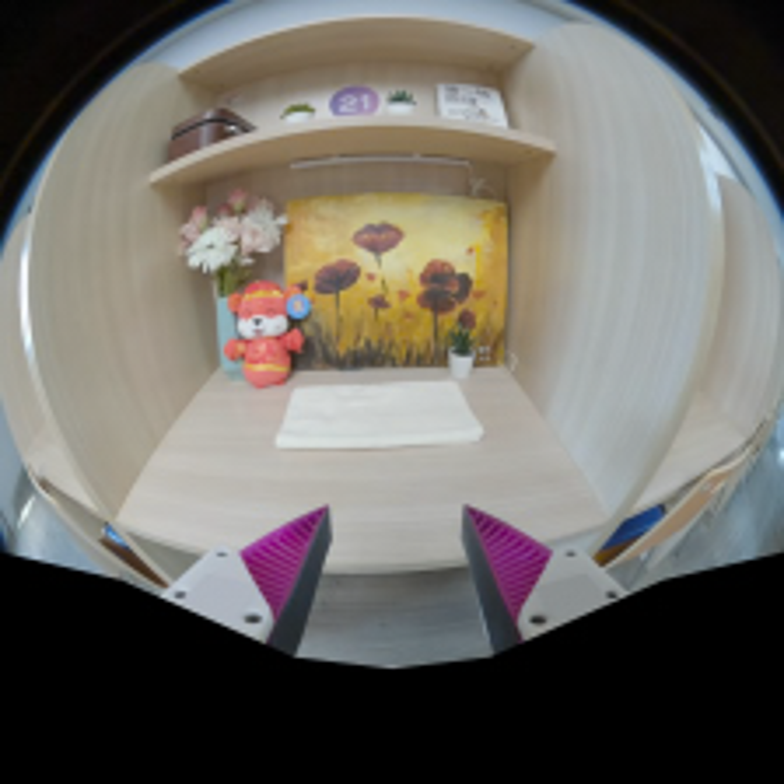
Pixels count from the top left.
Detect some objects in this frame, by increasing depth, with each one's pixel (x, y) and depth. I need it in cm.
pink and white flowers: [243, 225]; 48.7 cm
folded white cloth: [393, 411]; 52.5 cm
light blue vase: [225, 320]; 58.0 cm
red plush toy: [264, 341]; 58.4 cm
yellow flower painting: [386, 278]; 61.8 cm
small potted plant: [460, 341]; 63.6 cm

